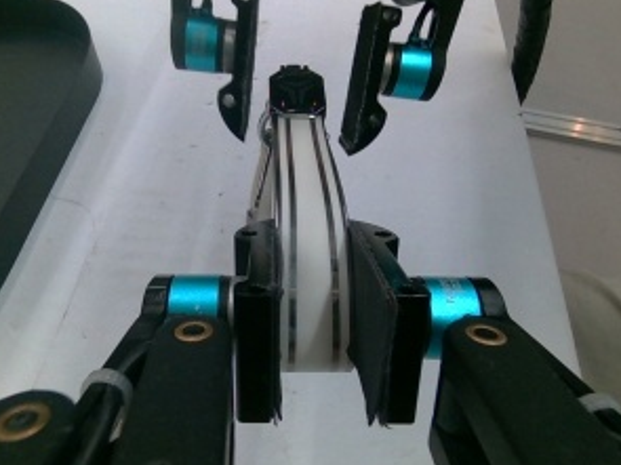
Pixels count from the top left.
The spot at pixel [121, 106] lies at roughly 31.1 cm from the camera.
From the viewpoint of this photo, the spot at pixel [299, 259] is 8.6 cm away.
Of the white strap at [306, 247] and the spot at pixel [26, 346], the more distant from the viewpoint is the spot at pixel [26, 346].
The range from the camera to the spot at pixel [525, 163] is 31.8 cm.
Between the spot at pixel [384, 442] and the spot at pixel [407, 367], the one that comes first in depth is the spot at pixel [407, 367].
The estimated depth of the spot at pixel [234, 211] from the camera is 27.2 cm.
